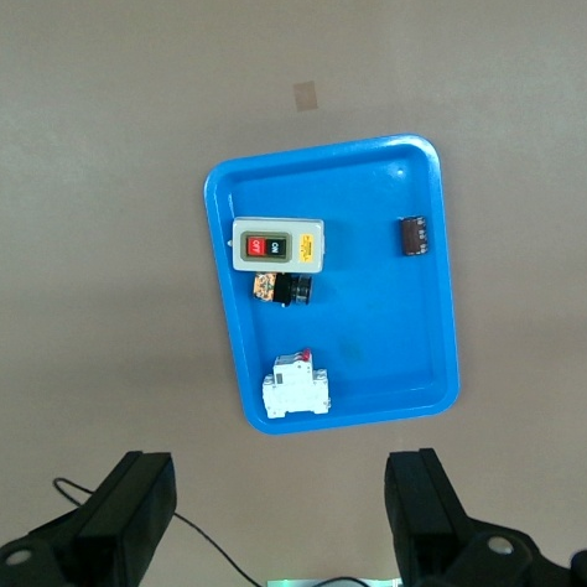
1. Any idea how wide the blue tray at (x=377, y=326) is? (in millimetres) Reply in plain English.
From the image, the width of the blue tray at (x=377, y=326) is estimated at 262 mm.
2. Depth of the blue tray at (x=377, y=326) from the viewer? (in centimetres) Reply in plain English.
In camera coordinates, the blue tray at (x=377, y=326) has a depth of 59 cm.
